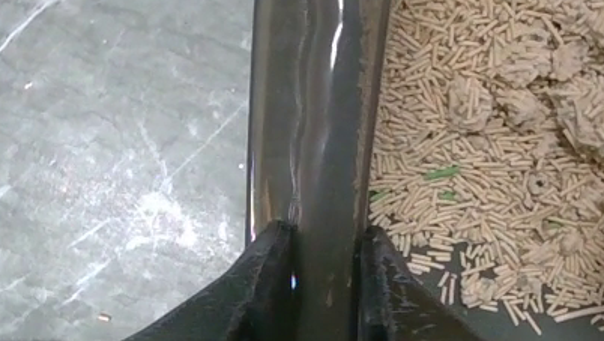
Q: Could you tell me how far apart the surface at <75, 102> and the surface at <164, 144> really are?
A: About 1.3 inches.
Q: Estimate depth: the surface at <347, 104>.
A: About 5.5 inches.
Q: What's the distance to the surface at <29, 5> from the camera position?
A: About 8.7 inches.
